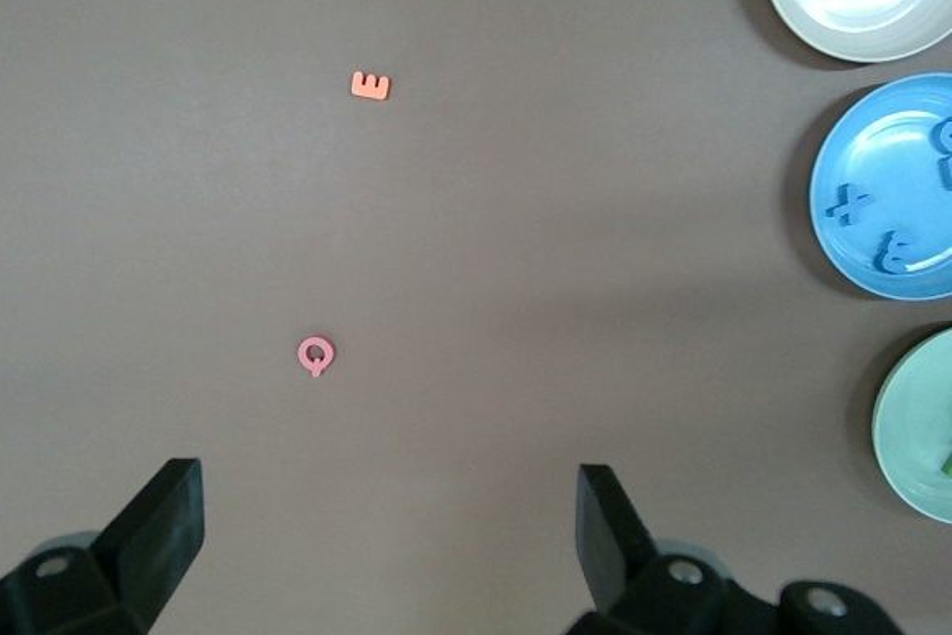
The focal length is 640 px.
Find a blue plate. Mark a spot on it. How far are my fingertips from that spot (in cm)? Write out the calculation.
Where the fingertips would meet: pixel (391, 494), depth ≈ 16.4 cm
Blue plate: pixel (880, 188), depth ≈ 56.8 cm
Ahead = object depth - fingertip depth = 56.8 - 16.4 = 40.4 cm
Right of the fingertips ≈ 41.5 cm
Down from the fingertips ≈ -12.1 cm
Total distance = sqrt(ahead^2 + right^2 + down^2) = sqrt(40.4^2 + 41.5^2 + (-12.1)^2) = 59.2 cm
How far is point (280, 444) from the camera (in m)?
0.62
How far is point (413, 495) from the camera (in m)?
0.62
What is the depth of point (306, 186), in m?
0.59
